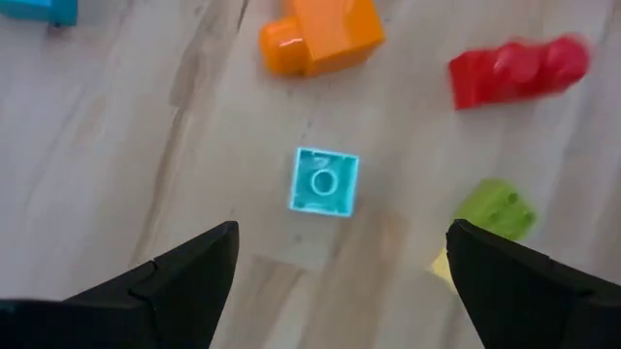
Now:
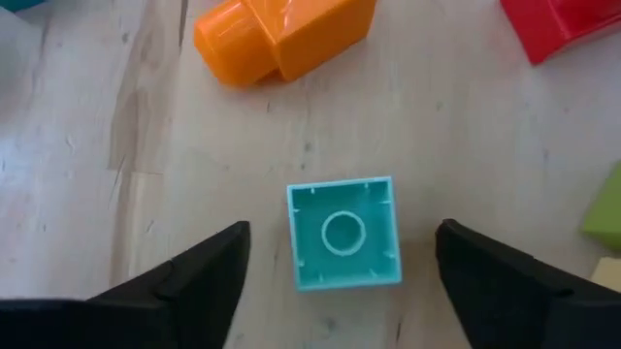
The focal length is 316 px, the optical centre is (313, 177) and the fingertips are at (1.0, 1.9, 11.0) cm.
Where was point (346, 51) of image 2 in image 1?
[347, 69]
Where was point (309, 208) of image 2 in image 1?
[306, 163]
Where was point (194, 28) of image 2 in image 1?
[262, 28]
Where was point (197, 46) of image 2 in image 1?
[261, 40]
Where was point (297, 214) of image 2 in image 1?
[300, 165]
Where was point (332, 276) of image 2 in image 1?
[311, 206]
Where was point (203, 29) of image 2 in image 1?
[269, 32]
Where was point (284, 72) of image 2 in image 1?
[309, 74]
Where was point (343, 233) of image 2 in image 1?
[323, 182]
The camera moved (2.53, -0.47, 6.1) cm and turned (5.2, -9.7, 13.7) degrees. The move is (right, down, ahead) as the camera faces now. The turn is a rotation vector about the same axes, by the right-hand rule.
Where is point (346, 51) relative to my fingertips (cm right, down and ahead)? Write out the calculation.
Same point in image 1: (347, 69)
Lens distortion: small
With the camera's turn undone = (347, 69) rotated by (-5.2, 9.7, -13.7) degrees = (377, 86)
Shift in y = 86 - 51 = 35 px
Pixels from centre = 86 - 177 = -91 px
Depth = (focal length * move down - pixels from centre * move ahead) / shift = (316 * (-0.47) - (-91) * 6.1) / 35 = (-148.52 - (-555.1)) / 35 = 406.58 / 35 = 11.6 cm
Right of the camera = (x - centre x) * depth / focal length = (346 - 313) * 11.6 / 316 = 1.2 cm
Down from the camera = (y - centre y) * depth / focal length = (51 - 177) * 11.6 / 316 = -4.6 cm
Offset = (right, down, depth) - fingertips = (1.2, -4.6, 11.6) - (1.0, 1.9, 11.0) = (0.2, -6.5, 0.6) cm
If I closed now, would that point be between the fingertips? no
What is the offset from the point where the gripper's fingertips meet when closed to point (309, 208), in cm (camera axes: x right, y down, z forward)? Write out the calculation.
Same point in image 1: (306, 163)
Lens distortion: small
With the camera's turn undone = (306, 163) rotated by (-5.2, 9.7, -13.7) degrees = (360, 187)
Shift in x = 360 - 309 = 51 px
Pixels from centre = 360 - 313 = 47 px
Depth = (focal length * move right - pixels from centre * move ahead) / shift = (316 * 2.53 - 47 * 6.1) / 51 = (799.48 - 286.7) / 51 = 512.78 / 51 = 10.1 cm
Right of the camera = (x - centre x) * depth / focal length = (309 - 313) * 10.1 / 316 = -0.1 cm
Down from the camera = (y - centre y) * depth / focal length = (208 - 177) * 10.1 / 316 = 1.0 cm
Offset = (right, down, depth) - fingertips = (-0.1, 1.0, 10.1) - (1.0, 1.9, 11.0) = (-1.1, -0.9, -0.9) cm
If I closed now, would that point be between the fingertips? maybe
